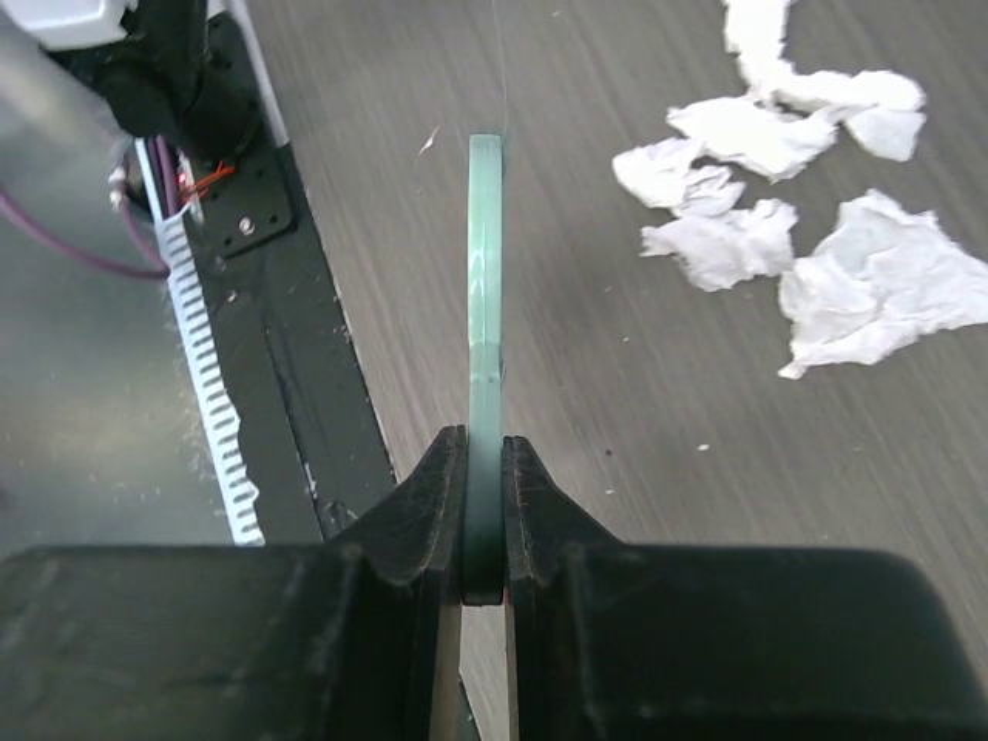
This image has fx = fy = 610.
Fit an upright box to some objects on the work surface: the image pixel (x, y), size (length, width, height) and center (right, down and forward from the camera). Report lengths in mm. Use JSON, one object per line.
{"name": "crumpled white tissue", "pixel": [723, 250], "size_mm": [88, 45, 19], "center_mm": [137, -73, 364]}
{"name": "crumpled white tissue", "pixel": [774, 144], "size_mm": [95, 42, 19], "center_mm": [155, -145, 370]}
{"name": "crumpled white tissue", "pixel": [655, 175], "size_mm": [50, 47, 15], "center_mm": [101, -126, 382]}

